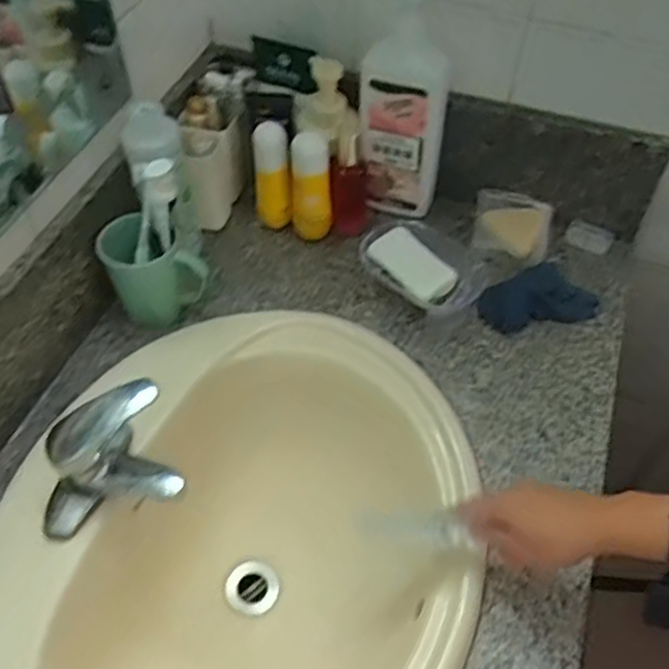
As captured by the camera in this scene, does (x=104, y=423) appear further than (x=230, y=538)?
No

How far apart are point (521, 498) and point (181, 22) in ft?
2.235

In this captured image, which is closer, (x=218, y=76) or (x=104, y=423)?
(x=104, y=423)

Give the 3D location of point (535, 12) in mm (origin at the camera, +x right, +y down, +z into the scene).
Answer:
(212, -340, 733)

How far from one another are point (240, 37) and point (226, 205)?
8.04 inches

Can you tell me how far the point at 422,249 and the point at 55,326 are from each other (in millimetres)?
410

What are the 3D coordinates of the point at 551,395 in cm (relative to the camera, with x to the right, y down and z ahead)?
(23.7, 6.7, 76.2)

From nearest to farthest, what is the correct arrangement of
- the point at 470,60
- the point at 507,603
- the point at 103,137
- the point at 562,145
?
the point at 507,603 < the point at 103,137 < the point at 562,145 < the point at 470,60

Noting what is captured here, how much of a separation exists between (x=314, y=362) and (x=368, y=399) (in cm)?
6.9

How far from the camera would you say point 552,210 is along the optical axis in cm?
88.7

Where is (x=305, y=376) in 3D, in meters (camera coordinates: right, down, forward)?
(-0.031, 0.045, 0.753)

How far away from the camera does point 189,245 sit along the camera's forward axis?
2.803 feet

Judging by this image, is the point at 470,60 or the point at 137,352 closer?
the point at 137,352

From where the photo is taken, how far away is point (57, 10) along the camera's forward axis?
879mm

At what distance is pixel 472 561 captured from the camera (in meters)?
0.641

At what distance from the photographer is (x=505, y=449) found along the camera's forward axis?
0.720 m

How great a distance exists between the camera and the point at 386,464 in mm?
747

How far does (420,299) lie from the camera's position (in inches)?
31.08

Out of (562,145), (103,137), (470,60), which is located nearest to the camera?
(103,137)

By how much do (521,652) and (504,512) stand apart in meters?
0.144

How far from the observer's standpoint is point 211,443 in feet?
2.523

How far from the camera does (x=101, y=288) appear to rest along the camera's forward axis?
794 mm

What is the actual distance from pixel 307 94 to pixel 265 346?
304 mm
